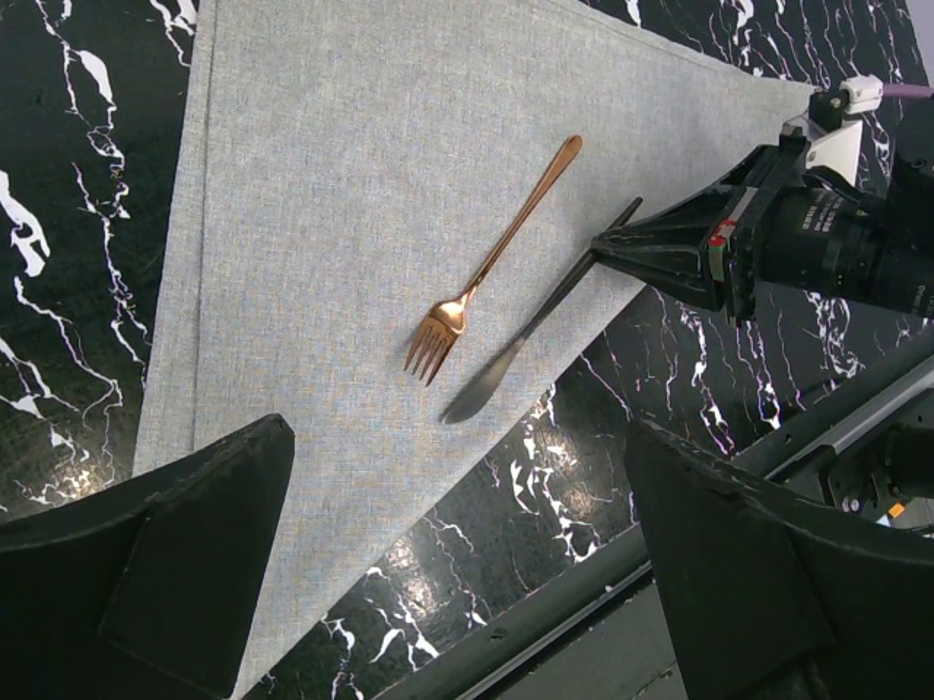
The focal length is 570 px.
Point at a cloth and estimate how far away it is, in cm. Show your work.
Position in the image: (368, 139)
Edges: (192, 77), (533, 400)
Apparent size = sqrt((533 - 192)**2 + (400 - 77)**2) = 470 px
Physical size ~ 26.7 cm
Depth = focal length * physical size / apparent size = 570 * 26.7 / 470 = 32.4 cm
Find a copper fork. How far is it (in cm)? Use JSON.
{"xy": [442, 327], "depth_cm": 34.6}
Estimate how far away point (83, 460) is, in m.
0.269
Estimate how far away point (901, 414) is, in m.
0.531
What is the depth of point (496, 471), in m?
0.361
